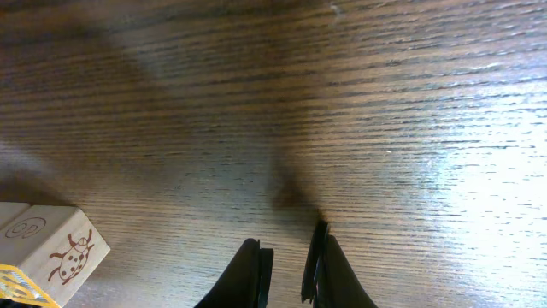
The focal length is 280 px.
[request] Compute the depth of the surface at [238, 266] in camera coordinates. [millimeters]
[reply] 71 millimeters
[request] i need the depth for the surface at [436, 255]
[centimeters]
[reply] 9.6 centimeters
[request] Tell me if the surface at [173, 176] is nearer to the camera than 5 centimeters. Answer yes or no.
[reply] no
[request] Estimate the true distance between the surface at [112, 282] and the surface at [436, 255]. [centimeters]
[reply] 17.2 centimeters
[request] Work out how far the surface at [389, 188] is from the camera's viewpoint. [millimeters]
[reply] 86 millimeters
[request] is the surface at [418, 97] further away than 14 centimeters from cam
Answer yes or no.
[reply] no
